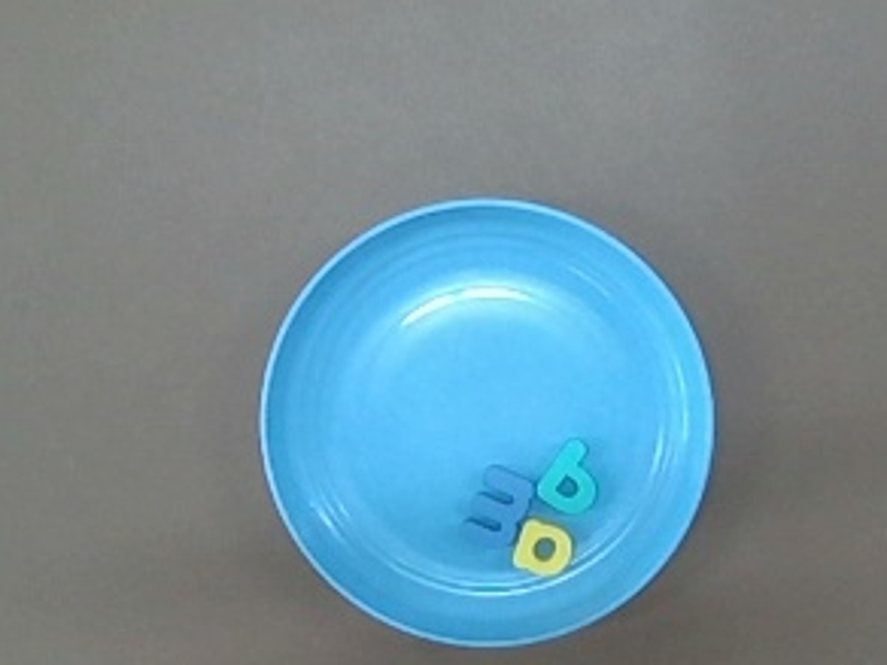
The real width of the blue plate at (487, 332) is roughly 19.6 cm.
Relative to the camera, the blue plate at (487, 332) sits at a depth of 52.6 cm.
